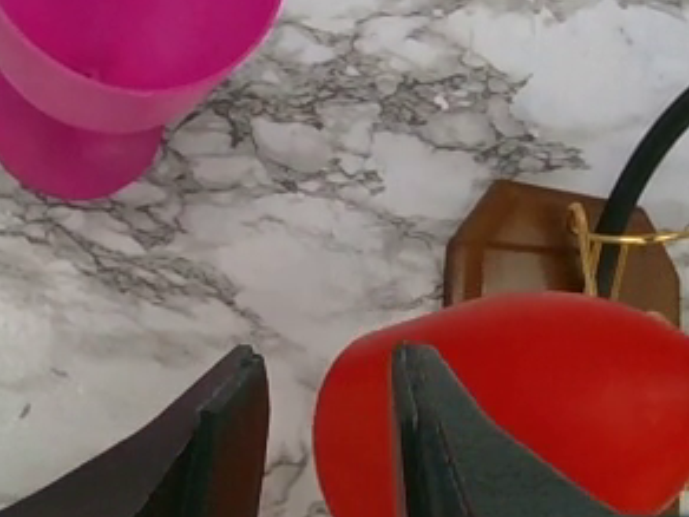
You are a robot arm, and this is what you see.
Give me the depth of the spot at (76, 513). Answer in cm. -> 8.1 cm
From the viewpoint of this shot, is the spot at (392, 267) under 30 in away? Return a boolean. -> True
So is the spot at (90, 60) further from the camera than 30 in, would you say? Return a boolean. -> False
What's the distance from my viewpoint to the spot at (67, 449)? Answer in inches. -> 14.7 in
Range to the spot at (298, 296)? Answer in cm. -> 41.9 cm
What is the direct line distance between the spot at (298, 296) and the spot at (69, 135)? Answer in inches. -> 4.7 in
